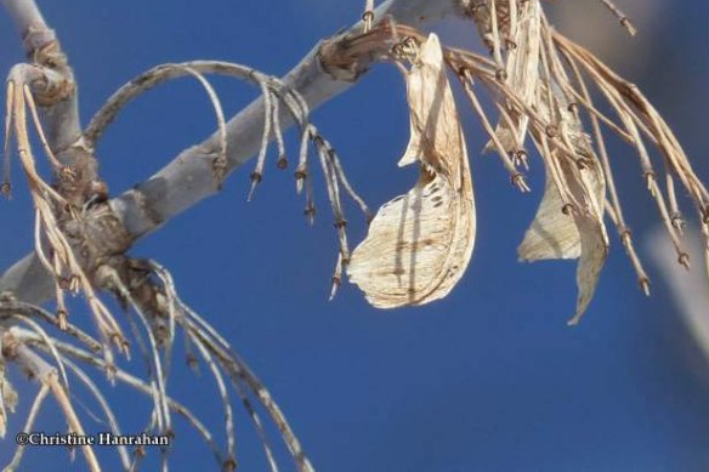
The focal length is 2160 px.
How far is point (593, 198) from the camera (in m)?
0.290
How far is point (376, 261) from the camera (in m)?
0.279
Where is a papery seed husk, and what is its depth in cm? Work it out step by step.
Location: (430, 209)
Edge pixels: (406, 306), (437, 39)
Size in pixels = sqrt((437 - 406)^2 + (306 - 39)^2) = 269 px
Real size: about 3.5 cm
Distance = focal length * real size / size in pixels = 2160 * 3.5 / 269 = 28.1 cm
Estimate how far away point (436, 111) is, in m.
0.286
